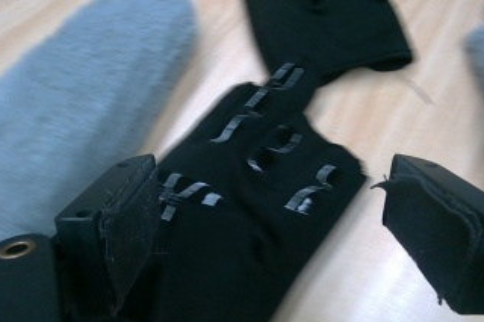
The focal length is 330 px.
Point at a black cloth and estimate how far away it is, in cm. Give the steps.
Pixel: (336, 35)
Endpoints: (257, 42), (406, 42)
Size in the image = 406 - 257 = 149 px
True size ≈ 9.3 cm
Distance from the camera = focal length * true size / size in the image = 330 * 9.3 / 149 = 20.6 cm
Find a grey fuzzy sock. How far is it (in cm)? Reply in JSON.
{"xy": [61, 118], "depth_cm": 15.8}
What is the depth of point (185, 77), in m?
0.21
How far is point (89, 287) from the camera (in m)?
0.07
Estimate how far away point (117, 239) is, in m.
0.08
